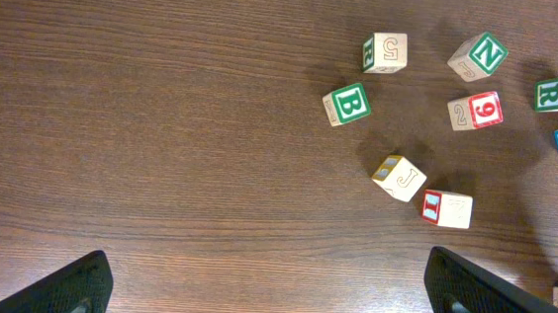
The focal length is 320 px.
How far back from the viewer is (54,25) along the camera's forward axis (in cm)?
28.9

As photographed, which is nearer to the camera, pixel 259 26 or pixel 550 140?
pixel 259 26

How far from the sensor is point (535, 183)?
339mm

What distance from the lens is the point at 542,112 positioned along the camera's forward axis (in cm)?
33.7

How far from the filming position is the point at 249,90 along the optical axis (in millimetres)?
308

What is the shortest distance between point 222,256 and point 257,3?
246 mm

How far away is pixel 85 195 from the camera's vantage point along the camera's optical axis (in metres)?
0.295

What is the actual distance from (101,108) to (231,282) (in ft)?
0.679

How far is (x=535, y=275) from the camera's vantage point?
34.1cm

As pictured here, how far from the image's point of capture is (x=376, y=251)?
324 mm

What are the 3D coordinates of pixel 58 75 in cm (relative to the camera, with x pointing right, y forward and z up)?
(-20.4, 29.0, 7.5)

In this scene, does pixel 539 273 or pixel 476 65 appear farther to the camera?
pixel 539 273

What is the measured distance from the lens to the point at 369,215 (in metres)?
0.322

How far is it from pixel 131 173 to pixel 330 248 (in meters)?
0.206

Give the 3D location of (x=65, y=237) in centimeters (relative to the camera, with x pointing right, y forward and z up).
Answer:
(-20.0, 29.4, -7.6)

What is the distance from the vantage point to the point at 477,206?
1.093ft

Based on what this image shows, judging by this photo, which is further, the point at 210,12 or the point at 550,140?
the point at 550,140

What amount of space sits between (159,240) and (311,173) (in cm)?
15.9

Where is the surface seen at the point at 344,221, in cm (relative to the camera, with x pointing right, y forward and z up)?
(6.5, 32.0, -6.4)

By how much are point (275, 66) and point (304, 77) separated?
1.17 inches

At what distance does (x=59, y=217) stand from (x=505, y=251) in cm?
44.4
